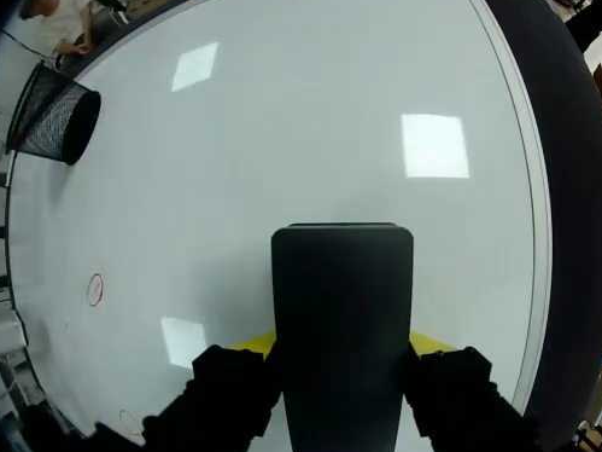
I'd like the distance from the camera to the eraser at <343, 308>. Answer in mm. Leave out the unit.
80
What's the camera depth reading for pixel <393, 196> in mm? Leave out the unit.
122
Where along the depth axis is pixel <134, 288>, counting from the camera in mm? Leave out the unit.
155
